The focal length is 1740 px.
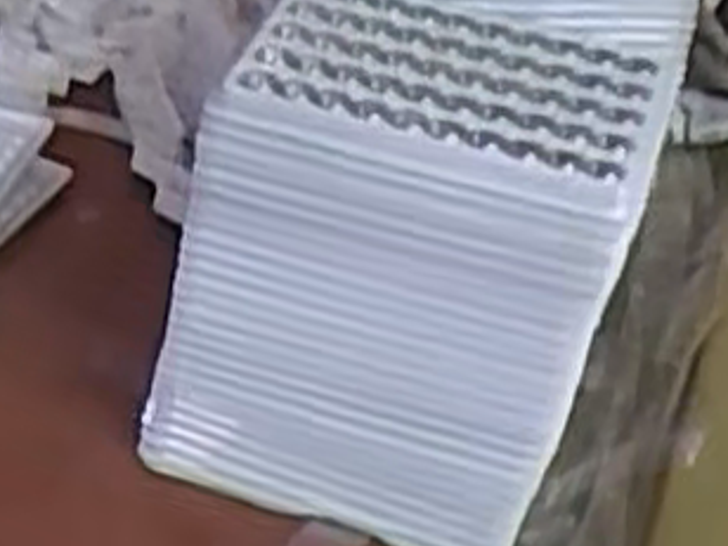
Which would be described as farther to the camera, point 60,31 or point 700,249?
point 60,31

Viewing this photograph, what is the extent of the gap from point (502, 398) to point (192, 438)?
0.359ft

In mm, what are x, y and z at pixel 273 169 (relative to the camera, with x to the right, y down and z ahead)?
(-27, -31, 512)

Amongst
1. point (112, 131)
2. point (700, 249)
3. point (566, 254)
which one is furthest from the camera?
point (112, 131)

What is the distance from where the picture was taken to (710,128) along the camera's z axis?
744mm

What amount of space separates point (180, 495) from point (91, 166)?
17.7cm

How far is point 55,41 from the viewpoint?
779mm

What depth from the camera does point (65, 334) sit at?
0.622 metres

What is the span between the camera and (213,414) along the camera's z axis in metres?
0.571

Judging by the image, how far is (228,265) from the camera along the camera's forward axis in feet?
1.769

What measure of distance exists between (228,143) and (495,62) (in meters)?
0.087

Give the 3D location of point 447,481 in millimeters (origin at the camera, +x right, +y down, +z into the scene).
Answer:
(26, 66, 554)

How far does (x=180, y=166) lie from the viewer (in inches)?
28.22

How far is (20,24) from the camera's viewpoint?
0.783 metres

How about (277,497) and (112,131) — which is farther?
(112,131)

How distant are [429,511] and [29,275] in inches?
7.33

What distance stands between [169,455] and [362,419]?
7.3 cm

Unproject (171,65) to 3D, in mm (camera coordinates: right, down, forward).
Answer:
(-84, -91, 761)

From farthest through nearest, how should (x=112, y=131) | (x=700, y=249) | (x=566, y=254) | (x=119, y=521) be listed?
(x=112, y=131) → (x=700, y=249) → (x=119, y=521) → (x=566, y=254)

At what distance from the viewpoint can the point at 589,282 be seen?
19.65 inches

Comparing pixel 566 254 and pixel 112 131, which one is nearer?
pixel 566 254

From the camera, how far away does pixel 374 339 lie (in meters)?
0.534
